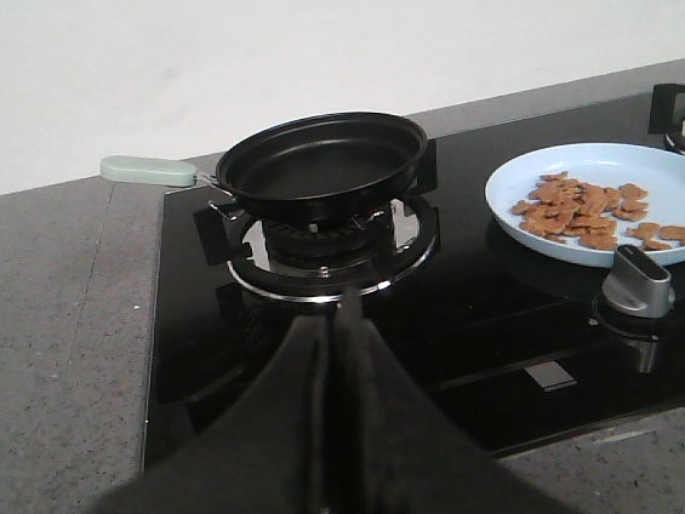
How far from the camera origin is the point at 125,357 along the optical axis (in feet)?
1.390

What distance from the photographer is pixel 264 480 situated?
0.209ft

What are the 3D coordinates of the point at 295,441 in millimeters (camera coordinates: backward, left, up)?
(-74, 6, -22)

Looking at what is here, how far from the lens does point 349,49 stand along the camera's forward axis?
27.71 inches

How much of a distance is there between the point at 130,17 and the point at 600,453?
1.965 feet

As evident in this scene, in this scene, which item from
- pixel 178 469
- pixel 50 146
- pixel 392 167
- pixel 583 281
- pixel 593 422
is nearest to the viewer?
pixel 178 469

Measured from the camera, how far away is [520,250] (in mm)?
465

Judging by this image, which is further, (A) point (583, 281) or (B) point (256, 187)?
(B) point (256, 187)

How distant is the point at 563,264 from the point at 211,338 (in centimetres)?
26.1

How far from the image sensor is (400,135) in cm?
48.9

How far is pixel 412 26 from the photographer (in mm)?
706

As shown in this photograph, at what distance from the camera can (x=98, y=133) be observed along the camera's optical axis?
68.8 centimetres

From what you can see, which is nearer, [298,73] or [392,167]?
[392,167]

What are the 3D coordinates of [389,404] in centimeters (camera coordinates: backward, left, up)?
(-8.4, -0.7, -2.1)

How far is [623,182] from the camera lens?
1.705 feet

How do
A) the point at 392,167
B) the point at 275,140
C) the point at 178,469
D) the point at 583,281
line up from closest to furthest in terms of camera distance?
the point at 178,469
the point at 583,281
the point at 392,167
the point at 275,140

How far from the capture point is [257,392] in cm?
8.8

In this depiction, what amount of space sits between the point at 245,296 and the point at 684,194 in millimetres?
366

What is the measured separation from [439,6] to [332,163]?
0.315 metres

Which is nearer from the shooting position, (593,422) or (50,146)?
(593,422)

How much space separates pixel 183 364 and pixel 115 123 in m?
0.395

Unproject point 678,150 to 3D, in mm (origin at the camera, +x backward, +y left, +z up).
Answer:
(-561, -316, 100)

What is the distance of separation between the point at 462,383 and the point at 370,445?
0.964ft
